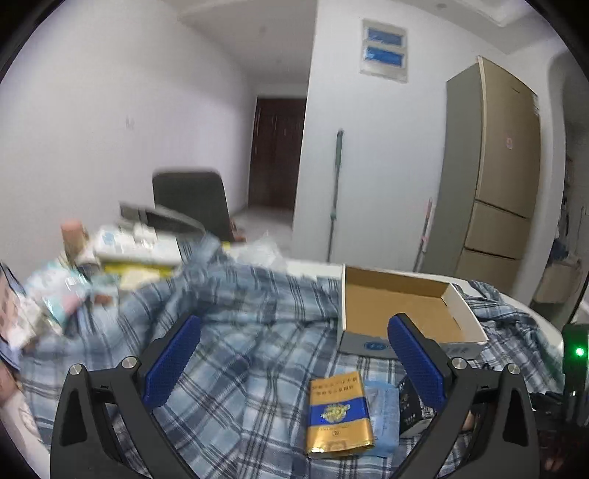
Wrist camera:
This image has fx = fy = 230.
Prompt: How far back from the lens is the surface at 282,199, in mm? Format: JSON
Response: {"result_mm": 4160}

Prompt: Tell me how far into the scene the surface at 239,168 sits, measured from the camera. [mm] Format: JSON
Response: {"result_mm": 3593}

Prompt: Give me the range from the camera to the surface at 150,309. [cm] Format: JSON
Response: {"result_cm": 21.9}

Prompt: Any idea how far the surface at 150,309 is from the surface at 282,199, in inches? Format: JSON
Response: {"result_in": 159.9}

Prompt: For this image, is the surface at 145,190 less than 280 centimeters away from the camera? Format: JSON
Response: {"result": true}

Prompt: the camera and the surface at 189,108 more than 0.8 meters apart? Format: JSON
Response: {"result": true}

